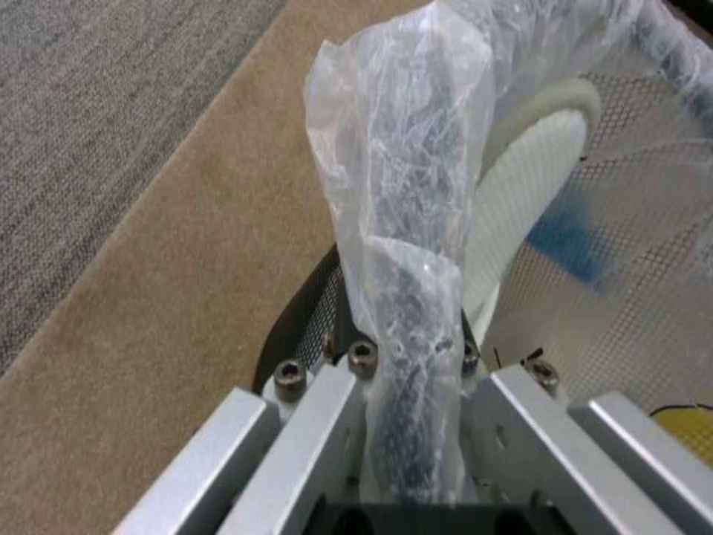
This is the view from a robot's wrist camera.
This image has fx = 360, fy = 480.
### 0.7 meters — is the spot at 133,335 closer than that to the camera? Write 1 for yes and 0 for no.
1

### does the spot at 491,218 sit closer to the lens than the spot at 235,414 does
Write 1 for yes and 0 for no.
0

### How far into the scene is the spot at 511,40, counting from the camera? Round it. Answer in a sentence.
It's 0.10 meters away.

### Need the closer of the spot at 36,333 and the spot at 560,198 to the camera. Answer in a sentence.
The spot at 560,198 is closer.

